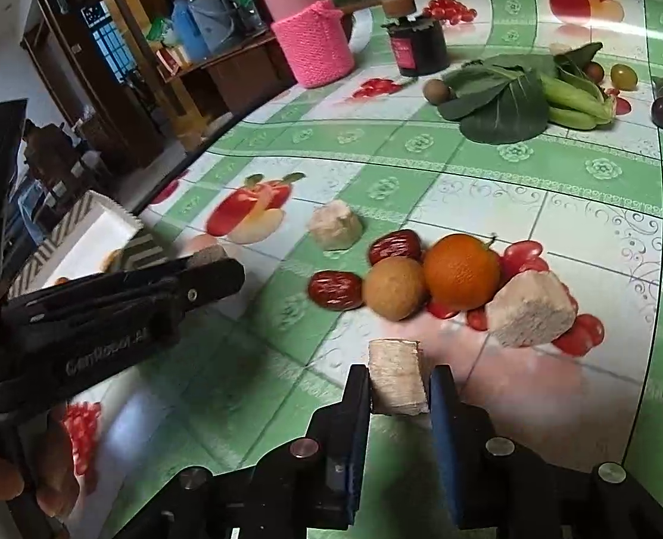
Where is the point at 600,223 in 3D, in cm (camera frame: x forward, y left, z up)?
(14.5, -13.1, 2.4)

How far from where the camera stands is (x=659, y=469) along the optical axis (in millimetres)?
72

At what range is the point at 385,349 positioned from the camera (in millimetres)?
118

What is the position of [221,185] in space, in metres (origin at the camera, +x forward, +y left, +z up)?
(0.328, 0.104, 0.078)

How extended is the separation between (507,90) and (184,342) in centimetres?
26.1

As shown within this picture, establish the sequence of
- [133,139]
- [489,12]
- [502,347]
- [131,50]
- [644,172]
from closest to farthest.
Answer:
[502,347], [644,172], [489,12], [131,50], [133,139]

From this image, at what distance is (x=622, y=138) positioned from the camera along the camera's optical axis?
176 millimetres

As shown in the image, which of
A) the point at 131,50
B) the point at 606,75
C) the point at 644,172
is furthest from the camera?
the point at 131,50

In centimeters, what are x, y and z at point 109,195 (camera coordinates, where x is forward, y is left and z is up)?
(295.1, 210.9, 69.7)

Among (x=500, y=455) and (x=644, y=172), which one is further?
(x=644, y=172)

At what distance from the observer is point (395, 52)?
1.096 ft

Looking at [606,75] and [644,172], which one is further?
[606,75]

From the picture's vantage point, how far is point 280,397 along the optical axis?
15.7cm

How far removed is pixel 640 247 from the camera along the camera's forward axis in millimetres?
127

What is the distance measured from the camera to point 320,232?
0.654 ft

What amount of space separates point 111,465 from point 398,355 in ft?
0.61

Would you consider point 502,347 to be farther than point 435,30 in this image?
No

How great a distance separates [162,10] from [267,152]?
1910 millimetres

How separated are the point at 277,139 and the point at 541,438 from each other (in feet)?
1.09

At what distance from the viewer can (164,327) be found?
0.12 m

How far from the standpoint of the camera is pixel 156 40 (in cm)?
148.7

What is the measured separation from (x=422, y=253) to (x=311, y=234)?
0.221 ft

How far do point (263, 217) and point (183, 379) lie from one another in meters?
0.12
